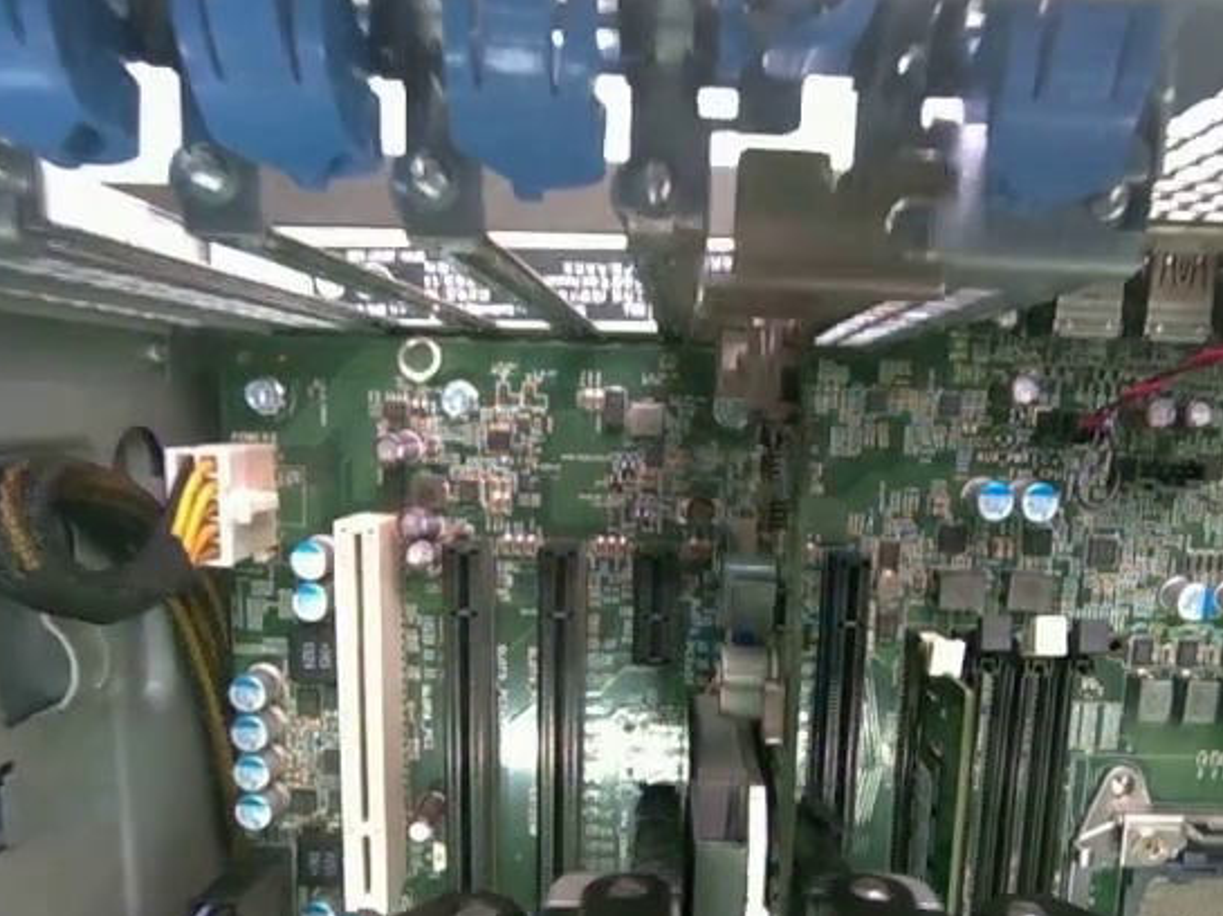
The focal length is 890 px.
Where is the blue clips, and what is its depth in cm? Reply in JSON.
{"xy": [512, 84], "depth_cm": 6.5}
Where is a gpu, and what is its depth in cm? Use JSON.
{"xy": [728, 860], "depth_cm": 13.2}
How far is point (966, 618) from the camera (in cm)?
19.5
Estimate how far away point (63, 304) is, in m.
0.134
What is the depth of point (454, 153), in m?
0.077
